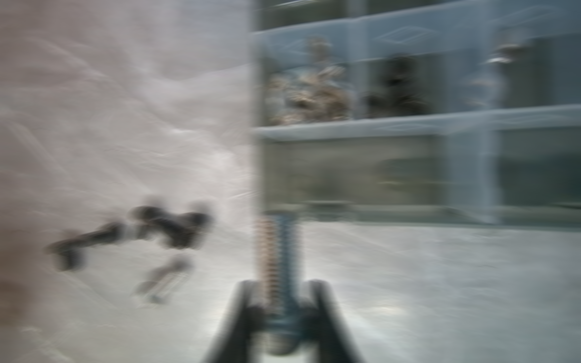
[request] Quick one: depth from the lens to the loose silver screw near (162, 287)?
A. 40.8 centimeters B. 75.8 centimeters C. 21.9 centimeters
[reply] C.
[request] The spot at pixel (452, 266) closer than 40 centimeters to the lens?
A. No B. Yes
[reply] B.
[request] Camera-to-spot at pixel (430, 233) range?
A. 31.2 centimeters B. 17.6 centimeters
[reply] B.
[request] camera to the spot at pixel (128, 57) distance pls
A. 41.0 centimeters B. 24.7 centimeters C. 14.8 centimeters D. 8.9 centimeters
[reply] B.
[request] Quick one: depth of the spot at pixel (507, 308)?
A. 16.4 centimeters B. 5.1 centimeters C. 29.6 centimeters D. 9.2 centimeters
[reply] A.
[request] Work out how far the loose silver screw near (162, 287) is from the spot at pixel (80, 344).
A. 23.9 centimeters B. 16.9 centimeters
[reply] B.
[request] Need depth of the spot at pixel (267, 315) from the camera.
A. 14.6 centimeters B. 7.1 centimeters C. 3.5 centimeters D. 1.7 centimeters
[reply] B.
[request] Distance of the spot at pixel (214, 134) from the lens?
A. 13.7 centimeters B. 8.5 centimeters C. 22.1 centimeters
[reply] C.
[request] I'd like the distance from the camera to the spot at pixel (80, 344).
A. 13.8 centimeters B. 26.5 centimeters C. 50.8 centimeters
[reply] B.
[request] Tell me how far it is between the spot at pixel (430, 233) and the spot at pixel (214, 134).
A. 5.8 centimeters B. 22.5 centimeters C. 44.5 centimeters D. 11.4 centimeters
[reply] B.
